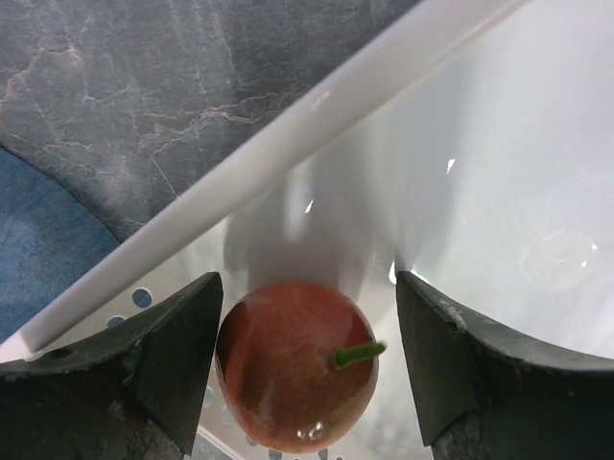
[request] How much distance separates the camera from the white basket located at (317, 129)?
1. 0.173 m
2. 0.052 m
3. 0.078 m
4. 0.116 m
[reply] 4
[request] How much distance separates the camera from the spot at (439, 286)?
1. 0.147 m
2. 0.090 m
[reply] 1
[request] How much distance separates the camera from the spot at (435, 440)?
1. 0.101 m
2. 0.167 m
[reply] 1
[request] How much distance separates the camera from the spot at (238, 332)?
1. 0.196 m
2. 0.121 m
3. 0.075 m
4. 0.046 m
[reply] 2
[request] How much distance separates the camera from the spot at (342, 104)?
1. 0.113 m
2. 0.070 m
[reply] 1
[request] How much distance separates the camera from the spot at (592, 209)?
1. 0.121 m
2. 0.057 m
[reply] 1
